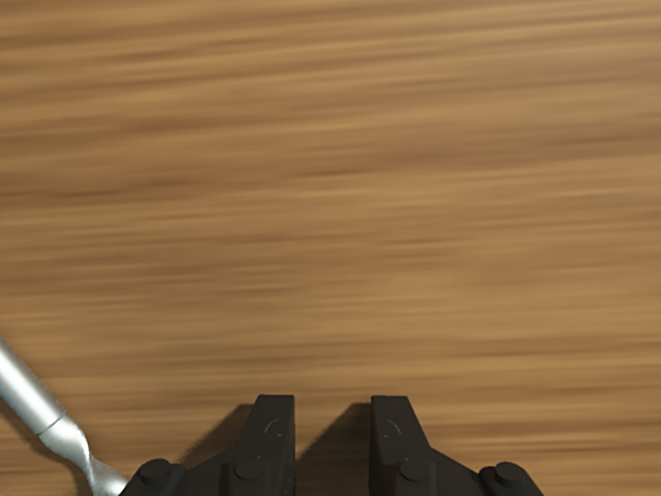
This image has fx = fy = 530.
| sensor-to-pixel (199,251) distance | 10.9 cm |
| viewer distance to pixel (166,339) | 11.5 cm |
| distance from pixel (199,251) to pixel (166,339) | 2.2 cm |
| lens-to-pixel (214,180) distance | 10.5 cm |
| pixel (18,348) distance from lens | 11.7 cm |
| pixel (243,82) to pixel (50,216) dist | 4.9 cm |
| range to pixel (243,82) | 10.0 cm |
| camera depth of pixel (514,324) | 10.9 cm |
